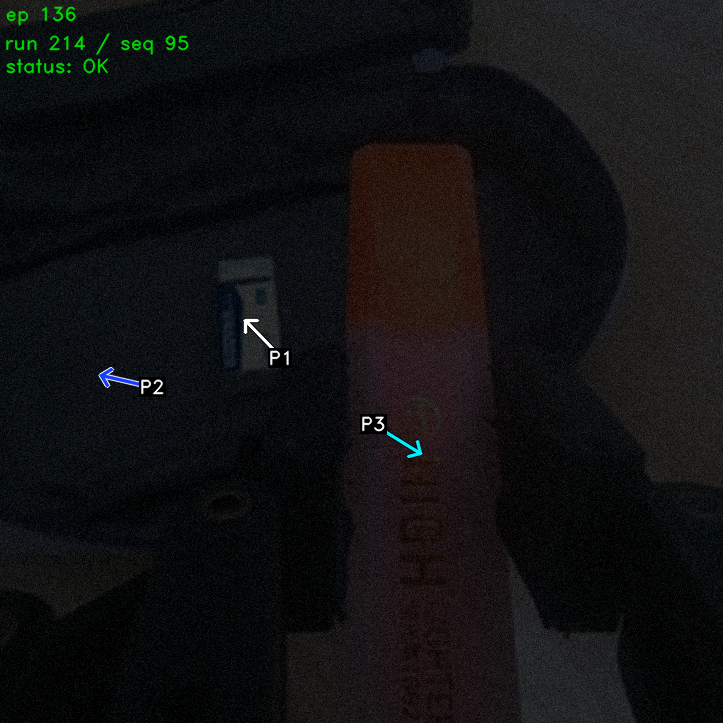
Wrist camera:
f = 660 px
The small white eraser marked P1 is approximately 0.017m in width.
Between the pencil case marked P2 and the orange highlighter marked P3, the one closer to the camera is the orange highlighter.
